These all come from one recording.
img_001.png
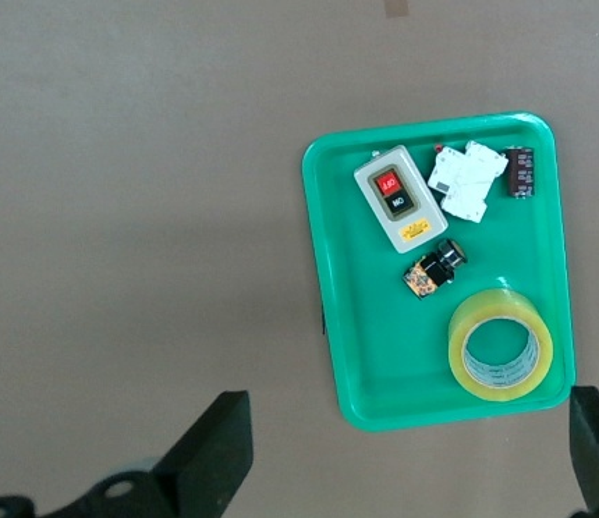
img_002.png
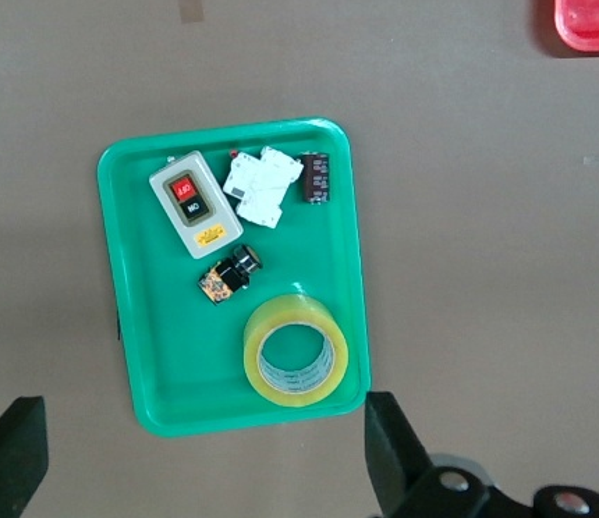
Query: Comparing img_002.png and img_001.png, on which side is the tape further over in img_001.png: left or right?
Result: Right.
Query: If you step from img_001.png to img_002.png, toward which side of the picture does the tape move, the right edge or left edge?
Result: Left edge.
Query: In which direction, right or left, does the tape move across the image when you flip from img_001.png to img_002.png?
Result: Left.
